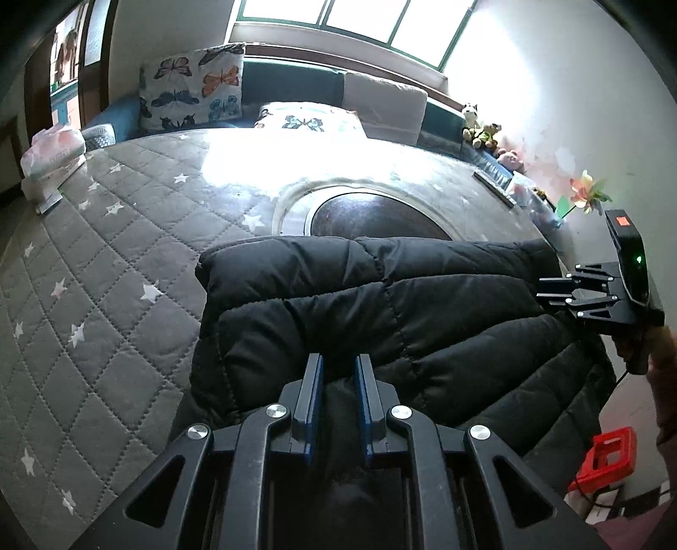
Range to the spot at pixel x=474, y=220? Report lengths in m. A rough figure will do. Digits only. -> 0.51
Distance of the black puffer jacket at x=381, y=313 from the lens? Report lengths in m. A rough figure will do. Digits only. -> 0.15
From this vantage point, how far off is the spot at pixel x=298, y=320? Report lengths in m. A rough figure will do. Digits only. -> 0.14
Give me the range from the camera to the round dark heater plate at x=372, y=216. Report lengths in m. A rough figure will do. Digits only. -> 0.39
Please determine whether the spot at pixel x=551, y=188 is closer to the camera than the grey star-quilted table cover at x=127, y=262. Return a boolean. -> false
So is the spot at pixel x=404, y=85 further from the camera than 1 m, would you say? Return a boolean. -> true
